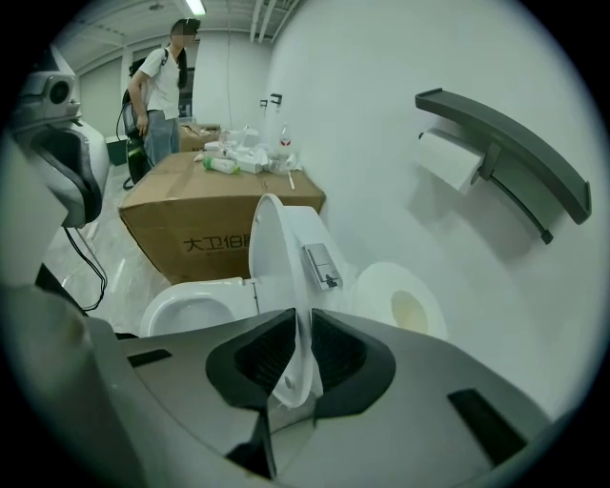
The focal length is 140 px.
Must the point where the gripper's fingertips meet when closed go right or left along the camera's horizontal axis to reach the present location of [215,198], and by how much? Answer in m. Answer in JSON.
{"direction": "left", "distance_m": 0.292}

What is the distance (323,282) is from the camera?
0.200 metres

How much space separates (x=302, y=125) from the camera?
28.43 inches

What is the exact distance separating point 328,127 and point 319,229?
1.665 ft

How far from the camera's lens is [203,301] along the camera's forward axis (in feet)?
1.289

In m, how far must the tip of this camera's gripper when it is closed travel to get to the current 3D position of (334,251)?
0.160

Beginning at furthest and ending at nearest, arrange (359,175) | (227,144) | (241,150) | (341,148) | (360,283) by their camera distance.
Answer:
(227,144)
(241,150)
(341,148)
(359,175)
(360,283)

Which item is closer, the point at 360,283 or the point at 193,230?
the point at 360,283

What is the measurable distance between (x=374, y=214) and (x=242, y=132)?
2.052 metres

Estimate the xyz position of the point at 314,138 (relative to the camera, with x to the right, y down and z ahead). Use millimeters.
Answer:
(47, -507, 626)

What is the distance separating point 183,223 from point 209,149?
5.387ft

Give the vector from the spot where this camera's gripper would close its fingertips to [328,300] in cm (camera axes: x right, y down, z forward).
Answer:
(3.9, 2.8, 7.8)

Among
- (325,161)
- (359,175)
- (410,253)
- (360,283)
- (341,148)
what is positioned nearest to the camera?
(360,283)

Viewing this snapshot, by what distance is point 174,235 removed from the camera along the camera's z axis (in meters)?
0.460

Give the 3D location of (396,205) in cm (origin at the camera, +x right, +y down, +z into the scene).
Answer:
(22.1, -8.5, 30.9)

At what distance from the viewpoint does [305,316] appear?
109mm

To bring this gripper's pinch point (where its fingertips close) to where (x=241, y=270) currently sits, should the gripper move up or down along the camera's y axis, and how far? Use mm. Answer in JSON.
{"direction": "down", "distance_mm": 112}

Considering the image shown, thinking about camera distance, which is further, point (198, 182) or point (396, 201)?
point (198, 182)

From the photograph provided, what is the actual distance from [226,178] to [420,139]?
640 millimetres

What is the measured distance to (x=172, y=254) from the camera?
0.512 meters

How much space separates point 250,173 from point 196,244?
394mm

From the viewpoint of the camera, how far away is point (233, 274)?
0.761 m

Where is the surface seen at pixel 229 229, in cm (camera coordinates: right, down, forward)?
(-30.5, -4.6, 54.3)

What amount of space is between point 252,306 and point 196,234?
1.196 ft

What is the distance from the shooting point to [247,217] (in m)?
0.535

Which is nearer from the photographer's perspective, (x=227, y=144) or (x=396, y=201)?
(x=396, y=201)

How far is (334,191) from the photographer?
532 millimetres
